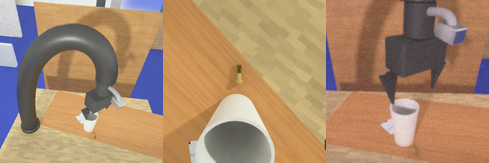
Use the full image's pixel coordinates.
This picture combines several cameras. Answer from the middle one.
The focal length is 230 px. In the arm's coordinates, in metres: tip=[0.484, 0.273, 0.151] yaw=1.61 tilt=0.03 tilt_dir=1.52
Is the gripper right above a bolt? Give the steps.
Bolt: at (239, 74)
Spot straight below the gripper: (239, 83)
Error right in the picture ≈ 0.000 m
Error up in the picture ≈ 0.014 m
Picture right, in the arm's axes = (cos(yaw), sin(yaw)) = (cos(1.61), sin(1.61)) = (-0.039, 0.999)
Picture up, in the arm's axes = (-sin(yaw), cos(yaw)) = (-0.999, -0.039)
Move = error right × picture right + error up × picture up = 0.000 × (-0.039, 0.999) + 0.014 × (-0.999, -0.039) = (-0.014, -0.001) m
Goal = tip + move = (0.484, 0.273) + (-0.014, -0.001) = (0.470, 0.272) m
Distance to move = √((-0.014)² + (-0.001)²) = 0.014 m
Lined up (within 0.02 m)? 0.014 < 0.02, so yes
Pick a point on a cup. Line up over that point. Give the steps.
Cup: at (235, 135)
Spot straight below the gripper: (239, 83)
Error right in the picture ≈ -0.007 m
Error up in the picture ≈ -0.062 m
Picture right, in the arm's axes = (cos(yaw), sin(yaw)) = (cos(1.61), sin(1.61)) = (-0.039, 0.999)
Picture up, in the arm's axes = (-sin(yaw), cos(yaw)) = (-0.999, -0.039)
Move = error right × picture right + error up × picture up = -0.007 × (-0.039, 0.999) + (-0.062) × (-0.999, -0.039) = (0.062, -0.005) m
Goal = tip + move = (0.484, 0.273) + (0.062, -0.005) = (0.546, 0.268) m
Distance to move = √(0.062² + (-0.005)²) = 0.062 m
Lined up before the move (within 0.02 m)? 0.062 ≥ 0.02, so no
